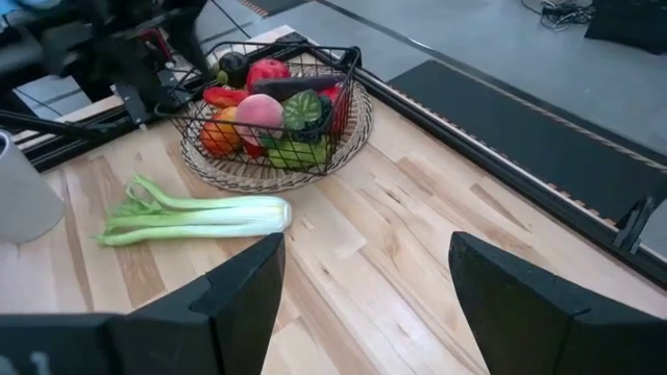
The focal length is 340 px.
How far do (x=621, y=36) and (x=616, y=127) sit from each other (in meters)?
0.943

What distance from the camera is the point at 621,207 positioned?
1449 mm

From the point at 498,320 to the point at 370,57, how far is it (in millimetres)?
2746

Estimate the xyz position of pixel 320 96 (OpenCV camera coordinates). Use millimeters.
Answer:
(-26, -130, 482)

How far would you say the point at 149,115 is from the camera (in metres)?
0.716

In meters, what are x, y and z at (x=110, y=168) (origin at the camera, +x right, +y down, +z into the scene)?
(-0.437, -0.038, 0.644)

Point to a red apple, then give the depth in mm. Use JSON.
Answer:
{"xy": [269, 71], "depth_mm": 598}

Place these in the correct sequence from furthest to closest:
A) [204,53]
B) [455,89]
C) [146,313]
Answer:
[455,89]
[204,53]
[146,313]

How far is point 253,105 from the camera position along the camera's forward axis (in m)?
0.502

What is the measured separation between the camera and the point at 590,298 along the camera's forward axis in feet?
0.209

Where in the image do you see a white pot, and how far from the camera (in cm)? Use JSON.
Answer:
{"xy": [19, 198], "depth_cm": 50.2}

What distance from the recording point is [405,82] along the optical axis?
2.311m

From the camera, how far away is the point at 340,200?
0.538 m

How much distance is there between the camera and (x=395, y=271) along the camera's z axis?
449 mm

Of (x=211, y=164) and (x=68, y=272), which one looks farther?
(x=211, y=164)

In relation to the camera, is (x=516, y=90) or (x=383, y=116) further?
(x=516, y=90)

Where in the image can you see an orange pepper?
(218, 132)

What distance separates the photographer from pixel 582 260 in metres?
0.432

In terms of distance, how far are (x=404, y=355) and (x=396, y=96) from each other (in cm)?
48.6

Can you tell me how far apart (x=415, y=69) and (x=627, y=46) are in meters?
1.429
